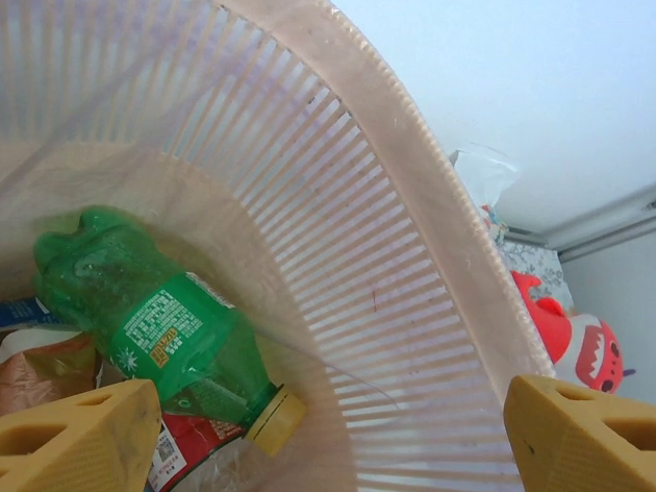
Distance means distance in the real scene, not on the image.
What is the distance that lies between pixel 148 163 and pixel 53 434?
146 mm

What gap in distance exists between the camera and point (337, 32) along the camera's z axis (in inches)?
5.33

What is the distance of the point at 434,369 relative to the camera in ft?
0.500

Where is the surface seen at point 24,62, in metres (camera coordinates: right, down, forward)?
(-0.100, -0.060, 0.132)

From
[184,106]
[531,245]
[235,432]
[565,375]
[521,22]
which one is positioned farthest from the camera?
[531,245]

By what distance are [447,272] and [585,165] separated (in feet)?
1.988

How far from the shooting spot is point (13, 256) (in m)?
0.213

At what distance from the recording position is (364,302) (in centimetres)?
17.1

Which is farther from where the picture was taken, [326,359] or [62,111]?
[326,359]

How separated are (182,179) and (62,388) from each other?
0.122 meters

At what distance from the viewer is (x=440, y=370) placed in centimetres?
15.1

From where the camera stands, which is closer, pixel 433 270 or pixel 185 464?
pixel 433 270

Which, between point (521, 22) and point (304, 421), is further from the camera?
point (521, 22)

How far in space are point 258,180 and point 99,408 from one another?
0.128m

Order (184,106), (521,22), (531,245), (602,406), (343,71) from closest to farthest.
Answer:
(602,406) < (343,71) < (184,106) < (521,22) < (531,245)

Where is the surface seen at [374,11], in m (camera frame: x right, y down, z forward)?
(0.038, -0.189, 0.329)

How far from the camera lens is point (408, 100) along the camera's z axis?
138 millimetres

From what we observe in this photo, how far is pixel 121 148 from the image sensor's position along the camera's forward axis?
7.08 inches

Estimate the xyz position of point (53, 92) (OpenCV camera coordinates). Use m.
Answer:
(-0.099, -0.056, 0.146)

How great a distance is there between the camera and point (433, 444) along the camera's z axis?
155 mm

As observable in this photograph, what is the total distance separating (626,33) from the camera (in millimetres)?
390

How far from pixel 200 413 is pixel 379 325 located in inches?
4.08

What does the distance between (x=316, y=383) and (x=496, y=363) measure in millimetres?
94
